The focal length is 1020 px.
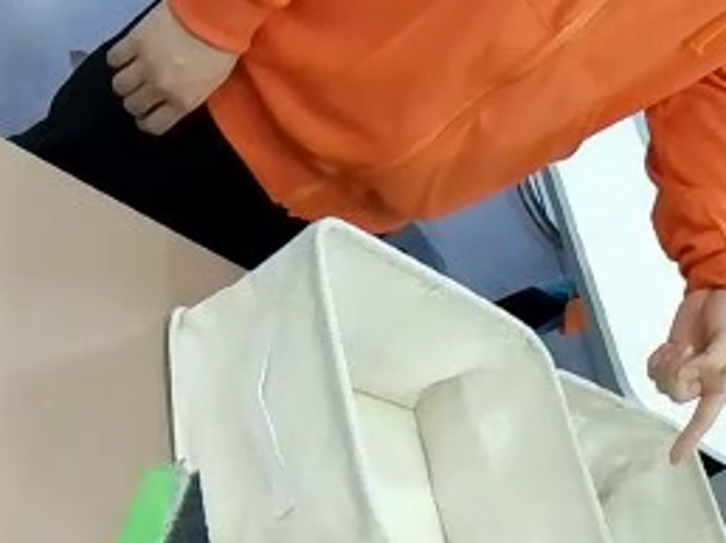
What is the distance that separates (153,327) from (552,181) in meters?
0.995

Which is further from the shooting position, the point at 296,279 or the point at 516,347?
the point at 516,347

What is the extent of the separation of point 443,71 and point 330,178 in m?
0.155

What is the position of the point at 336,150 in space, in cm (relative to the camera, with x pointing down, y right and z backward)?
(-9.6, -2.2, -80.6)

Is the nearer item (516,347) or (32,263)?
(32,263)

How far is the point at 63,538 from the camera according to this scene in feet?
1.679

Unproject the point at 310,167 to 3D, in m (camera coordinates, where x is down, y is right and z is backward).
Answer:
(-0.085, -0.044, -0.838)

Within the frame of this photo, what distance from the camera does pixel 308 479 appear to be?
21.25 inches

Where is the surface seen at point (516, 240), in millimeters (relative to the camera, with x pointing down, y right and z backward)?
(-90, 451, -2986)

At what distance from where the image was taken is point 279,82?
0.790 m

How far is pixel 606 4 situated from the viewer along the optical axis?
2.359 ft

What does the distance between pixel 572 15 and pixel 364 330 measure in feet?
0.894

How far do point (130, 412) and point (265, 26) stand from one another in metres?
0.326

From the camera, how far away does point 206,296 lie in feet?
2.338

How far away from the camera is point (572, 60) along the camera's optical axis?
0.745 metres

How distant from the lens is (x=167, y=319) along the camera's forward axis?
67.3cm

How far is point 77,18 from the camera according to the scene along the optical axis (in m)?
2.107

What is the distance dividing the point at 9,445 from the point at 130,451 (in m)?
0.087

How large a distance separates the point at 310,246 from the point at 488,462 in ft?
0.900

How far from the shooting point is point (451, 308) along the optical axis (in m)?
0.726
